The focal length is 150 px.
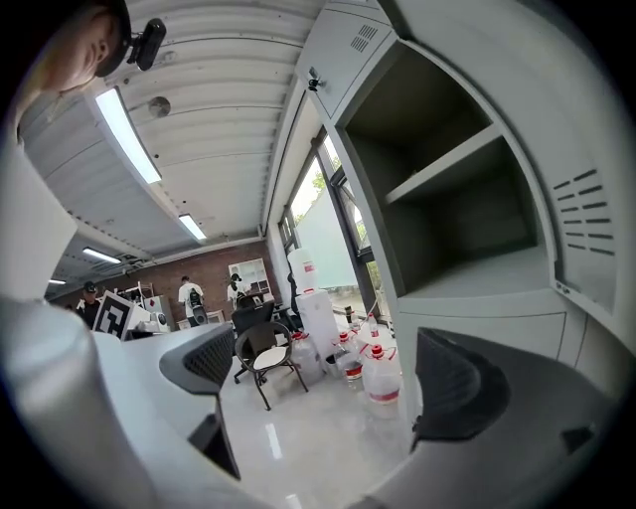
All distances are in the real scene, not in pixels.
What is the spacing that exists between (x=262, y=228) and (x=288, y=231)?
1107 mm

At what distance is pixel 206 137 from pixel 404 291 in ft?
7.511

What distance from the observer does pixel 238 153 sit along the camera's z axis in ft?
5.444

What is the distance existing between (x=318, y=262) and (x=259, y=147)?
190.2 cm

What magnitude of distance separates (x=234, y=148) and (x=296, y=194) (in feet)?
4.077

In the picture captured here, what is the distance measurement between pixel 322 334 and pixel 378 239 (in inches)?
52.96

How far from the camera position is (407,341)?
0.827ft

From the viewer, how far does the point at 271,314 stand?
1.594 m

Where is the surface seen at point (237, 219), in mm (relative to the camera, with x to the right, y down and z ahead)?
(-2081, -899, 3338)

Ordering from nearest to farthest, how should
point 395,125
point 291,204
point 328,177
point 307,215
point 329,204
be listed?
point 395,125 → point 328,177 → point 329,204 → point 307,215 → point 291,204

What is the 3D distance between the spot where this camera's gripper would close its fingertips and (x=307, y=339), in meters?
1.456

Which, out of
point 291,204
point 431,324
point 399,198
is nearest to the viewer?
point 431,324

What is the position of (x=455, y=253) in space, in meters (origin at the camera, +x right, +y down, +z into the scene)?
(0.503, -0.011, 0.457)

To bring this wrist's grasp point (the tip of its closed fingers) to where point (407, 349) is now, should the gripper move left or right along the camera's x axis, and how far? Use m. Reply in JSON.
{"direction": "right", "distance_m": 0.182}

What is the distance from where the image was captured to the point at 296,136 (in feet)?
4.727

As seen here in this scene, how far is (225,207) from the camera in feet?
8.870

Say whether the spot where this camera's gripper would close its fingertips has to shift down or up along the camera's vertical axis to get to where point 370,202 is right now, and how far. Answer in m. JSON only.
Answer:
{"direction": "up", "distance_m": 0.160}

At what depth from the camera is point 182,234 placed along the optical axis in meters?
2.819

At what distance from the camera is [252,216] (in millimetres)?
3516

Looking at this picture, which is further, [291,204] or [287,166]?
[291,204]

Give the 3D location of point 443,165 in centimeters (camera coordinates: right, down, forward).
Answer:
(19.6, -14.6, 18.0)

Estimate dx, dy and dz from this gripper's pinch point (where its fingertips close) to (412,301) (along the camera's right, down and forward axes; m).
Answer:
(0.166, 0.027, 0.128)

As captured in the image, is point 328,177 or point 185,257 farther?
point 185,257

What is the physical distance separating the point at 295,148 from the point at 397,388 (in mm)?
2414

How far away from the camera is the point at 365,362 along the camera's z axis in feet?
2.537

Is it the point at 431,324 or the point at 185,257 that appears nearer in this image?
the point at 431,324

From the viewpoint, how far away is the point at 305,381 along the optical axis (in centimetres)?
119.2
